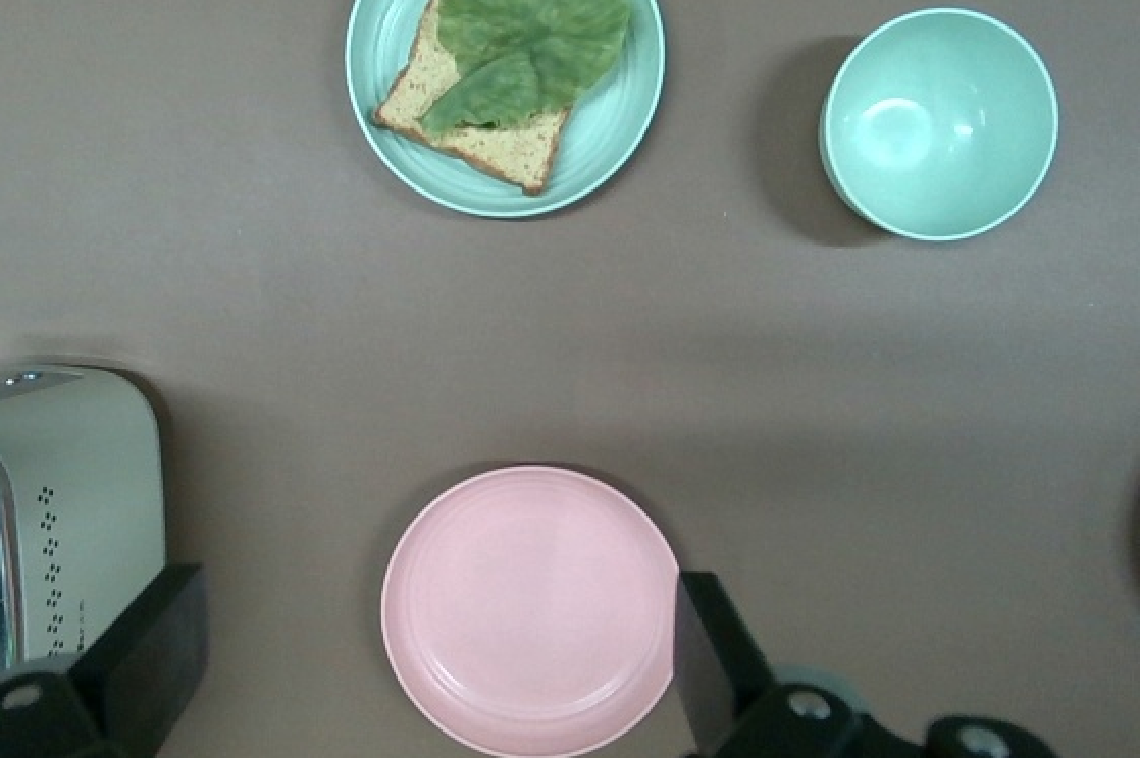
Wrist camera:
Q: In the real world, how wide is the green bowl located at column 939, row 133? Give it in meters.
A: roughly 0.131 m
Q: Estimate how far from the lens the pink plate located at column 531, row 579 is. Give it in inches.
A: roughly 21.1 in
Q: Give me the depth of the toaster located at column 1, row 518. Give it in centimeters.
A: roughly 36.2 cm
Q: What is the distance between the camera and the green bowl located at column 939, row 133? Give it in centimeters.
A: roughly 49.5 cm
